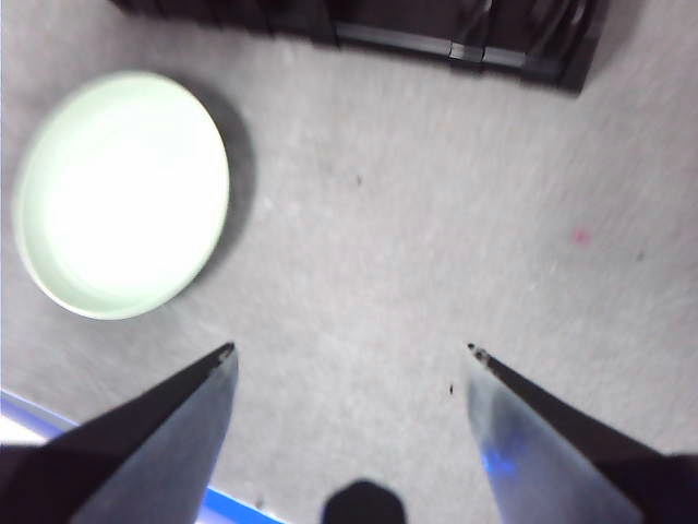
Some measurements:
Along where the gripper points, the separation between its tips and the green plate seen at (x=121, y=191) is 299 millimeters.
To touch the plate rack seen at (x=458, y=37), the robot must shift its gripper 72 millimeters right, 93 millimeters up and 267 millimeters forward.
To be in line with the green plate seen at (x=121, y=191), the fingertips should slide 200 millimeters left.
